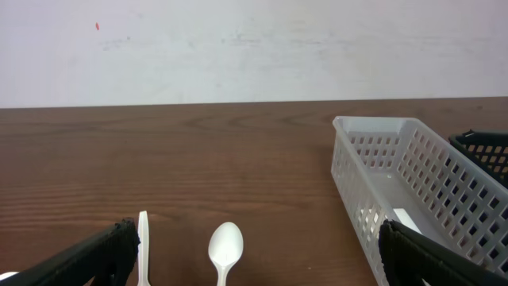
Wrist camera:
Suppose the robot wants the black basket located at <482, 145> dead centre in its view. Should it rotate the camera left or right? -> right
Which side of centre, left or right, is the only one the part of the black basket located at <482, 145> is present in? -> right
